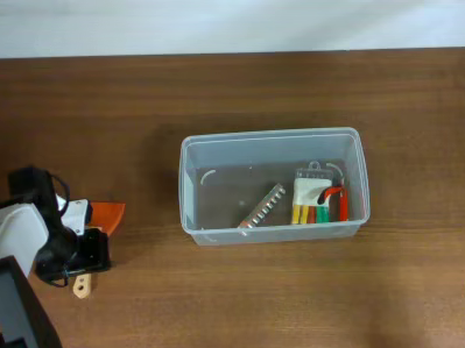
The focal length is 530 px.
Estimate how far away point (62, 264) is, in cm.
80.4
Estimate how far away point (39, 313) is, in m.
0.503
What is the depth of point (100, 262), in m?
0.830
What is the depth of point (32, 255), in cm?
60.4
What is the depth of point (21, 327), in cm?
47.4
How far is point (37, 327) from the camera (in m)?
0.487
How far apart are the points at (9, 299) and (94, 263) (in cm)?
35.8
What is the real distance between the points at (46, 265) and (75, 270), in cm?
4.9
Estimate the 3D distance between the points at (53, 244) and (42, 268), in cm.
11.2
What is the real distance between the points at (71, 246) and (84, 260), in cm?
5.1
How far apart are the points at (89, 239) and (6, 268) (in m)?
0.373
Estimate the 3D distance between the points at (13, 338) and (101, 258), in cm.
37.0
